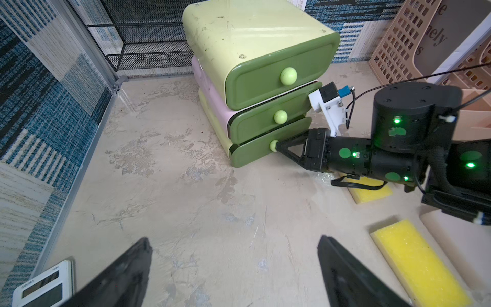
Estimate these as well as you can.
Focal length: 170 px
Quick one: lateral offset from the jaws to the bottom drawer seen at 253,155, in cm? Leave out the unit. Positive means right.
3.3
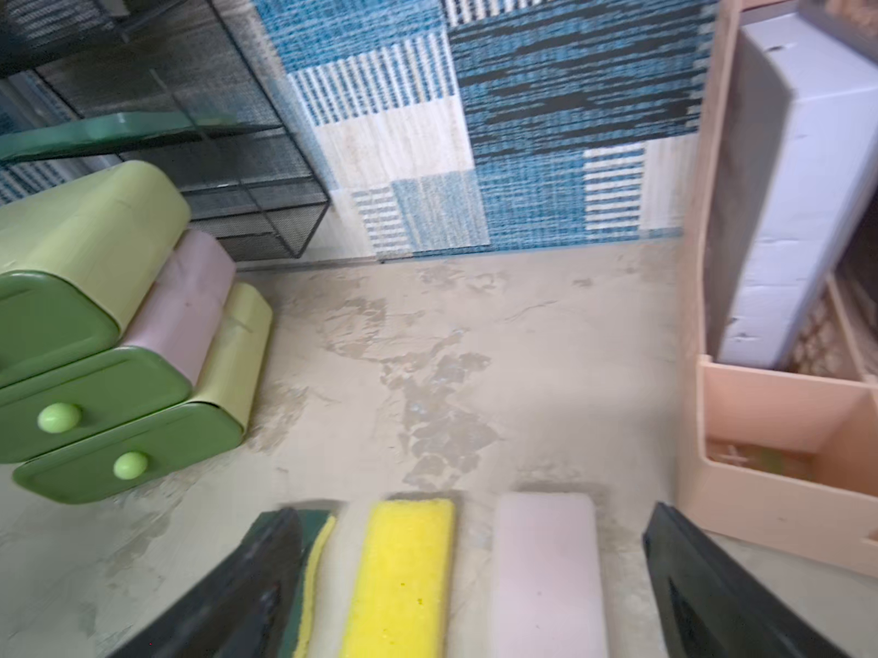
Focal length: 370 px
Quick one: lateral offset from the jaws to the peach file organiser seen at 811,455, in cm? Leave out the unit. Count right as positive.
23.2
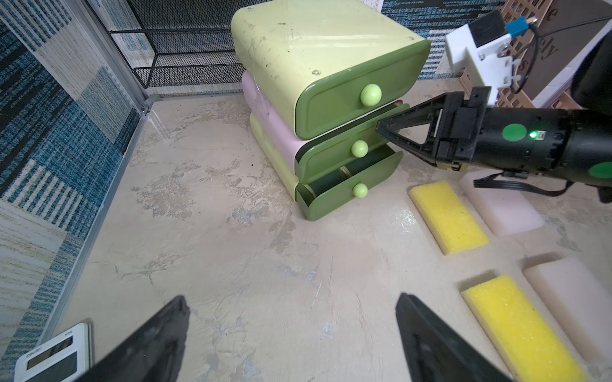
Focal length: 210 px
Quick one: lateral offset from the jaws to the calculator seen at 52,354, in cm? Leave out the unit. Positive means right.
-30.8
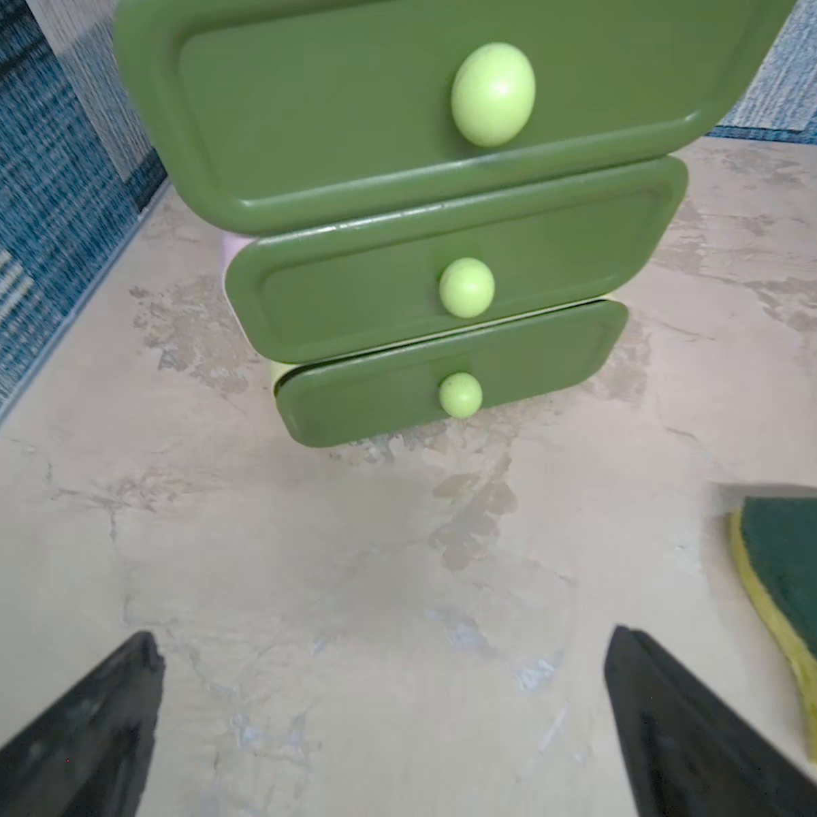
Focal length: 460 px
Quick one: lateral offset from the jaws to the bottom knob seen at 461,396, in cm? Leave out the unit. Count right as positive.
3.9
